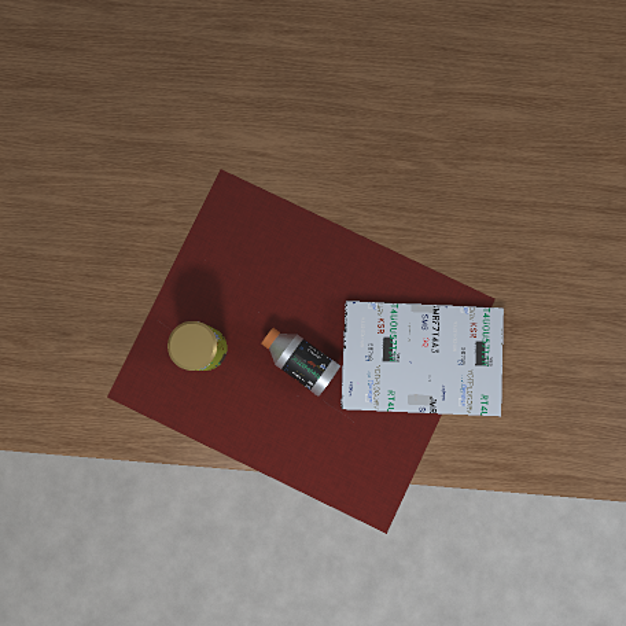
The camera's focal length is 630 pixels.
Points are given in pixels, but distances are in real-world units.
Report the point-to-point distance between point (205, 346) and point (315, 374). approximately 165 millimeters
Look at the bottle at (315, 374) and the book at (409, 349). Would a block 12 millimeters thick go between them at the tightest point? no
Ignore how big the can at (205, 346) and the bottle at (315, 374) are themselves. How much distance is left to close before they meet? approximately 53 millimeters
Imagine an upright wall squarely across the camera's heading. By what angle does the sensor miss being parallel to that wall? approximately 85 degrees
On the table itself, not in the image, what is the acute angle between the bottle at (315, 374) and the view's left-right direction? approximately 36 degrees
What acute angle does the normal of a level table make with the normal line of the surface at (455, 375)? approximately 0 degrees
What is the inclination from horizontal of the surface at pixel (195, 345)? approximately 0 degrees
